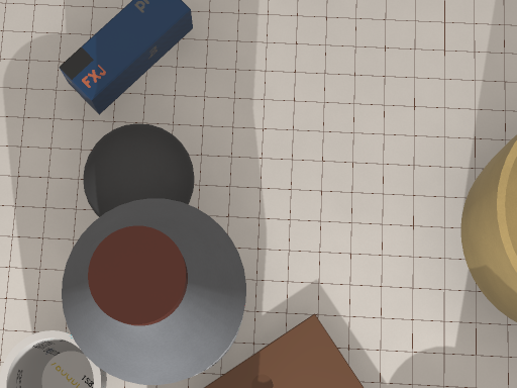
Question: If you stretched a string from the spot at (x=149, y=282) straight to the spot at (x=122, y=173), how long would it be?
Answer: approximately 17.9 cm

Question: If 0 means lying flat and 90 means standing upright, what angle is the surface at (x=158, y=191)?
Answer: approximately 35 degrees

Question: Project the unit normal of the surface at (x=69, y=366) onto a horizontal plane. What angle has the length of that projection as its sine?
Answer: approximately 0 degrees

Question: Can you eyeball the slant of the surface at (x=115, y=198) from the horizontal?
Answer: approximately 36 degrees

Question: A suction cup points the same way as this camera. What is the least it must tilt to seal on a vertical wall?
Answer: approximately 80 degrees

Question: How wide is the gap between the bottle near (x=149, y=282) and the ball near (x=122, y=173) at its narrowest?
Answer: approximately 0.5 cm

